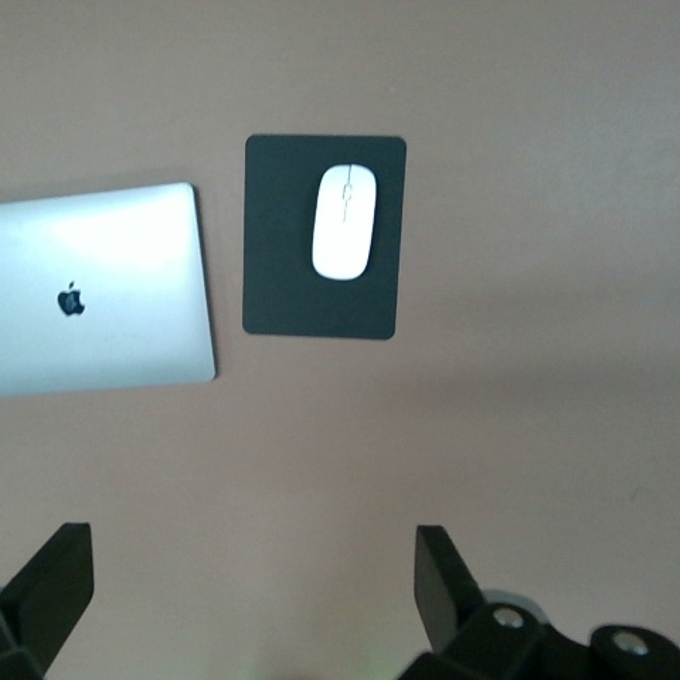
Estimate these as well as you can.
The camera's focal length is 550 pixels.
The along-axis distance from the fingertips to the white mouse @ <347, 191> works out to 40.0 cm.
Lining the jaws up with the white mouse @ <347, 191> requires a translation of 6.9 cm to the right and 18.2 cm up.
